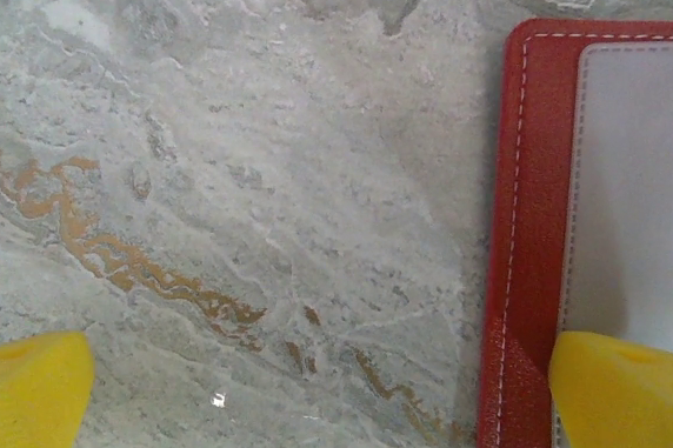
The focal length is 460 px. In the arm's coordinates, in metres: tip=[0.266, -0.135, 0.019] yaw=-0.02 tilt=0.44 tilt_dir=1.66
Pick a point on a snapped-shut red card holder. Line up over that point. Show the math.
Snapped-shut red card holder: at (587, 213)
Going straight down, the gripper lands at: (321, 346)
Offset right in the image ≈ 0.055 m
Offset up in the image ≈ 0.029 m
Image right, in the arm's axes = (cos(yaw), sin(yaw)) = (cos(-0.02), sin(-0.02)) = (1.000, -0.020)
Image up, in the arm's axes = (-sin(yaw), cos(yaw)) = (0.020, 1.000)
Move = offset right × image right + offset up × image up = 0.055 × (1.000, -0.020) + 0.029 × (0.020, 1.000) = (0.056, 0.028) m
Goal = tip + move = (0.266, -0.135) + (0.056, 0.028) = (0.322, -0.107) m
Length of the move = √(0.056² + 0.028²) = 0.063 m
Already lined up (within 0.02 m)? 0.063 ≥ 0.02, so no
